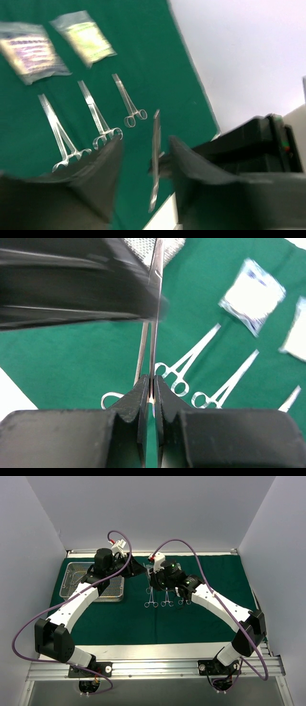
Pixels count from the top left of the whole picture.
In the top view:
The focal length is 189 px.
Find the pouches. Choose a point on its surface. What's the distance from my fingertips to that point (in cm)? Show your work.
Where the fingertips would meet: at (145, 138), depth ≈ 14.9 cm
Pouches: at (31, 50), depth ≈ 32.2 cm
Forward = object depth - fingertip depth = 32.2 - 14.9 = 17.3 cm
Right of the fingertips ≈ -20.4 cm
Down from the fingertips ≈ -13.2 cm
Straight-line distance = √(forward² + right² + down²) = √(17.3² + (-20.4)² + (-13.2)²) = 29.8 cm
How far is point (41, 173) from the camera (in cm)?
32.4
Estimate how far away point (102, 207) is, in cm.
9.3
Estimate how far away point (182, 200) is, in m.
0.085
